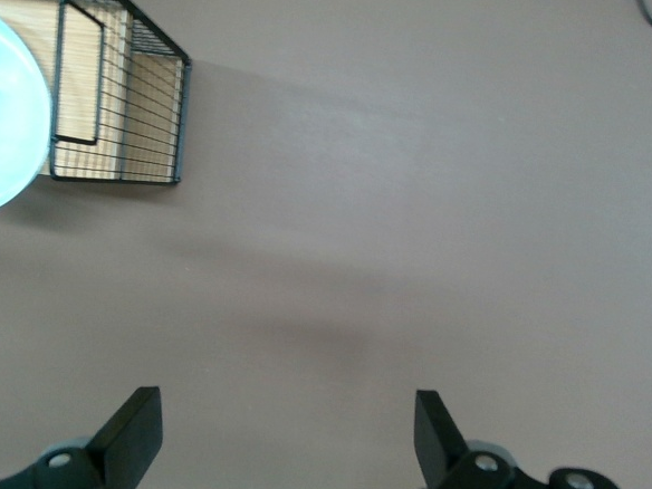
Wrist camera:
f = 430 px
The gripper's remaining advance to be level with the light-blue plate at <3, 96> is 238 mm.
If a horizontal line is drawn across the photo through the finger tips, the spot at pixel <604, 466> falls below it.
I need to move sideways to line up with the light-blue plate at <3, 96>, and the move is 267 mm left.
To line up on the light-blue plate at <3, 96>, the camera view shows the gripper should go up.
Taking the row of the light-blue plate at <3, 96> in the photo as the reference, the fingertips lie below it.
